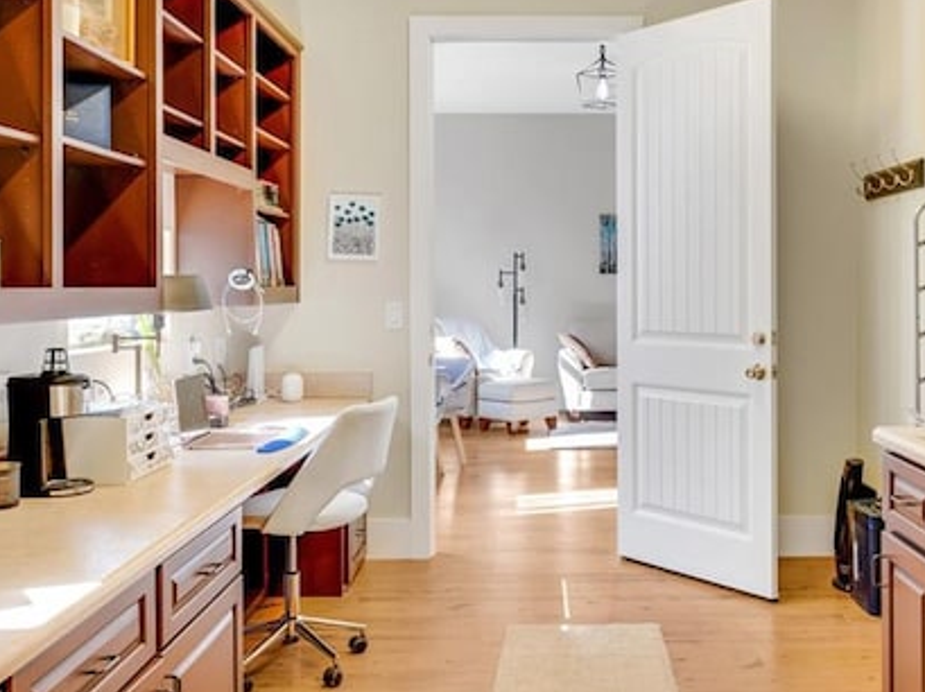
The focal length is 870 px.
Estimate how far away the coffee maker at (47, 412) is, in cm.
202.1
